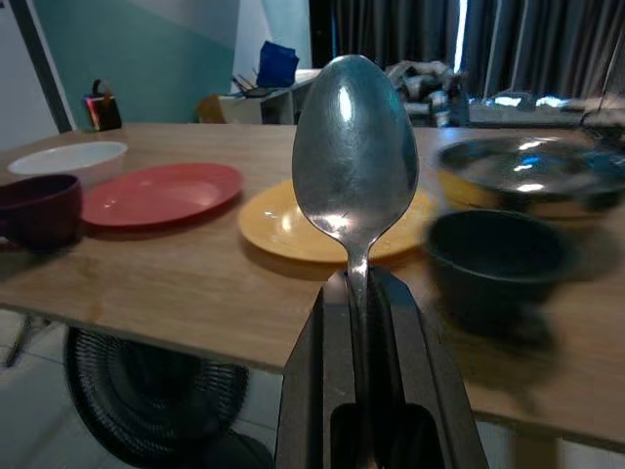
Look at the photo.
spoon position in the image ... 354,157
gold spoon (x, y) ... no gold spoon in this image
